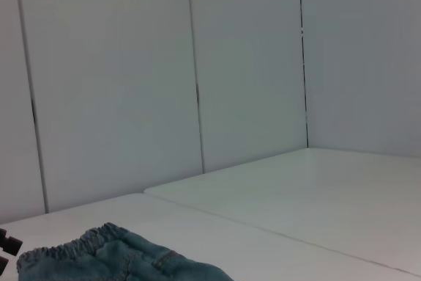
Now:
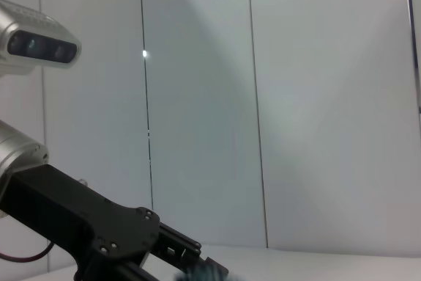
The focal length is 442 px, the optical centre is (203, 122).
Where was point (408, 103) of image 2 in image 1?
out of view
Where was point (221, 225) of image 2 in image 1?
[385, 128]
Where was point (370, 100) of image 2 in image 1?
out of view
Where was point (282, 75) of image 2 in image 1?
out of view
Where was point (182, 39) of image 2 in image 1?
out of view
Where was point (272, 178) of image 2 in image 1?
out of view
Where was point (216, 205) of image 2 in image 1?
[379, 106]
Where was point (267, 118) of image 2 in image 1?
out of view
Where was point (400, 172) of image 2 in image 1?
out of view
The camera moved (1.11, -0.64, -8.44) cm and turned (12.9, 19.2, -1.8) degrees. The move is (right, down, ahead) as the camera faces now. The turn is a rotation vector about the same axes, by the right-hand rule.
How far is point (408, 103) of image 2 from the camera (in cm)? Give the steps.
Match in image 1: out of view, so can't triangulate
Depth by eye ≈ 96.1 cm
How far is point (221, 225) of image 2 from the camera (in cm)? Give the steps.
Match in image 1: (385, 128)
Lens distortion: small
Without the rotation = (385, 128) rotated by (-12.9, -19.2, 1.8) degrees = (228, 229)
Disparity in x = 228 - 221 = 7 px, too small to triangulate
Depth by eye ≈ 120.7 cm
